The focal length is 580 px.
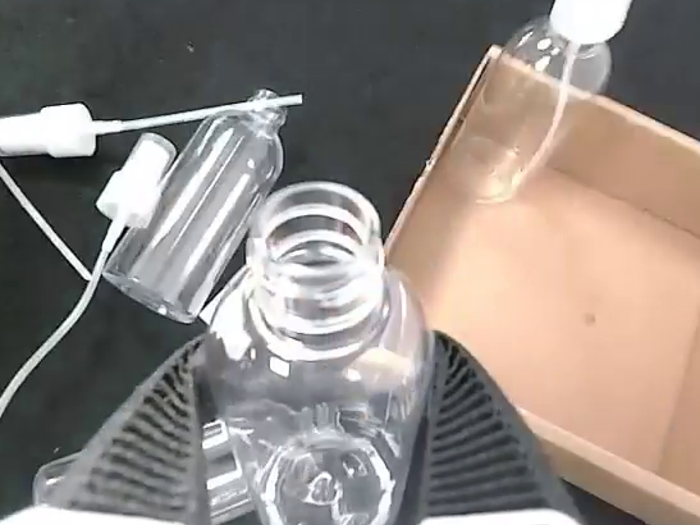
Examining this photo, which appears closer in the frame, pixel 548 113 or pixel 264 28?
pixel 548 113

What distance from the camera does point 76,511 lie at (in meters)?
0.080

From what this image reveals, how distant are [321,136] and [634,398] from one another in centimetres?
19.2

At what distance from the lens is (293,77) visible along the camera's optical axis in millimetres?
304

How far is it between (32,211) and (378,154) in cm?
16.5

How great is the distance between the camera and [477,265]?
27.9cm

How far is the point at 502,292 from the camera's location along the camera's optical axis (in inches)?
10.83

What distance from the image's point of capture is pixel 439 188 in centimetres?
29.1

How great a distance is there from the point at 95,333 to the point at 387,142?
0.541 feet

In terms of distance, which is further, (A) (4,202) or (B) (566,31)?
(A) (4,202)

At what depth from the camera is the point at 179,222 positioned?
251 millimetres

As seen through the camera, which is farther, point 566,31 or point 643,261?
point 643,261

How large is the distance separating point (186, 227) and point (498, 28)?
0.683ft

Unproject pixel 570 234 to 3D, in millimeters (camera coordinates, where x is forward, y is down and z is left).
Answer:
(290, -14, -109)

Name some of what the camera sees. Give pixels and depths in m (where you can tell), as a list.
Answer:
- box (617, 322): 0.277 m
- uncapped bottle (319, 283)

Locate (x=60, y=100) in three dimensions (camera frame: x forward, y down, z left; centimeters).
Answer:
(28.5, -8.0, 14.2)

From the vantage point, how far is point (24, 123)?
0.266 metres

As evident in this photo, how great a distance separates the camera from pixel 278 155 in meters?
0.280
